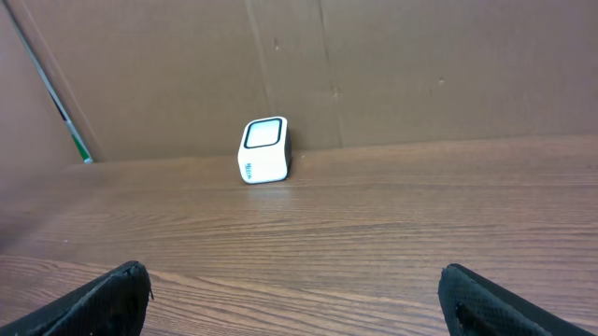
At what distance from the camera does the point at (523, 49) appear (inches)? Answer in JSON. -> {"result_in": 18.4}
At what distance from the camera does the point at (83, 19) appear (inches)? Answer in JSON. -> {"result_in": 28.2}
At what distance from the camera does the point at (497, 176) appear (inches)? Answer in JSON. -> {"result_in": 16.9}
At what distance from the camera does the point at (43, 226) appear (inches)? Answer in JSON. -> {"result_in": 23.5}
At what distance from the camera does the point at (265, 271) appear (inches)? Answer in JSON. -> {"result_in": 14.1}
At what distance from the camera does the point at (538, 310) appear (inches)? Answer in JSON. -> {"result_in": 2.5}
